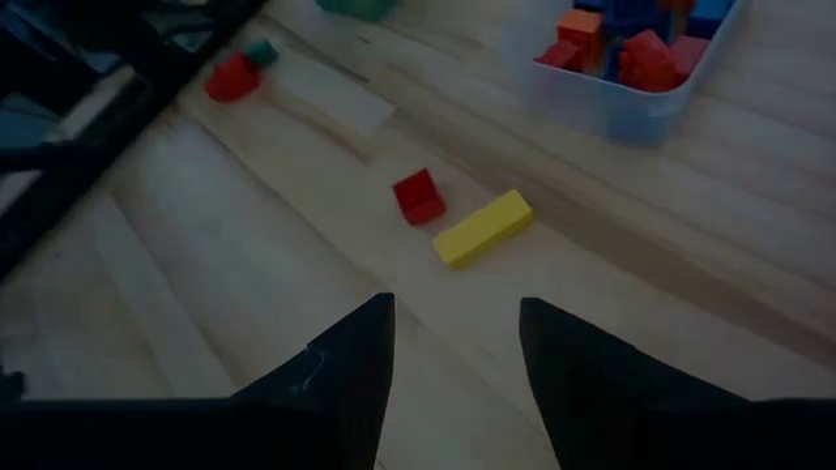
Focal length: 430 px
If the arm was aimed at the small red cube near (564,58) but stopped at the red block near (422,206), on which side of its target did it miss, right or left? Left
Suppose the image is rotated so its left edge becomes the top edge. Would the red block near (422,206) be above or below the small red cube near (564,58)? Above
